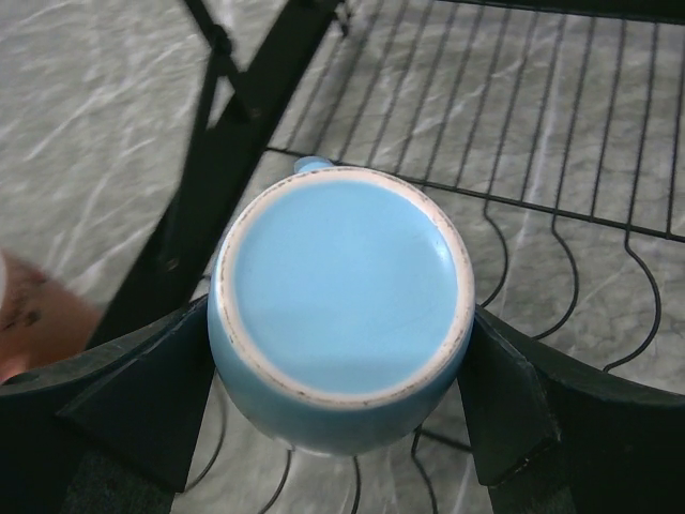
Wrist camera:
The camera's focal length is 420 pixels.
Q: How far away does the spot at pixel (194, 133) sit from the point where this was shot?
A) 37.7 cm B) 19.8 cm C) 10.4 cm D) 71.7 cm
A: B
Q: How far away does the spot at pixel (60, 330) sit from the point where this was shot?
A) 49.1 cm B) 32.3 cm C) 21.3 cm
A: C
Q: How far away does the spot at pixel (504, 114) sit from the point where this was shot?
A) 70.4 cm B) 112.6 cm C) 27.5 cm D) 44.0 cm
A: C
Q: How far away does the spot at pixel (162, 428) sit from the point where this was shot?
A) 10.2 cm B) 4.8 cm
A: A
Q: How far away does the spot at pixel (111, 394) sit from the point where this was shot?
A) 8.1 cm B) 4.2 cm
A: A
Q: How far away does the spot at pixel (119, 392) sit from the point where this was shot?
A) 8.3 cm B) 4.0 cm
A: A
